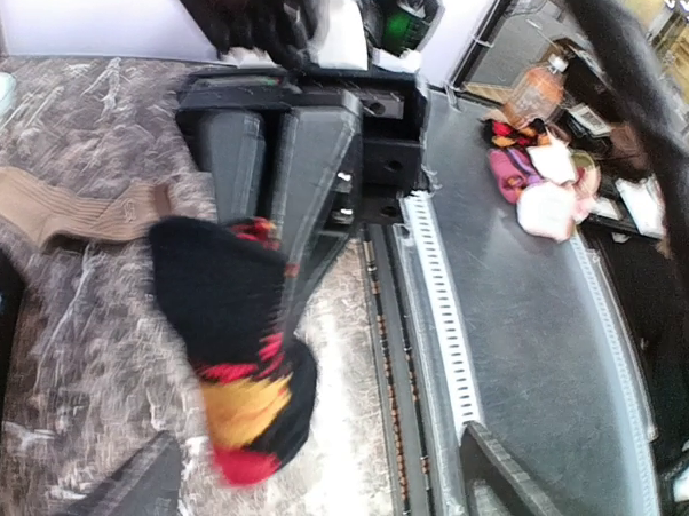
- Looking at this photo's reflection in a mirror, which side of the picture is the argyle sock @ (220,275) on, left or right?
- right
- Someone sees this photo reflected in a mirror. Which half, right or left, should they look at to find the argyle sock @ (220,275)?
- right
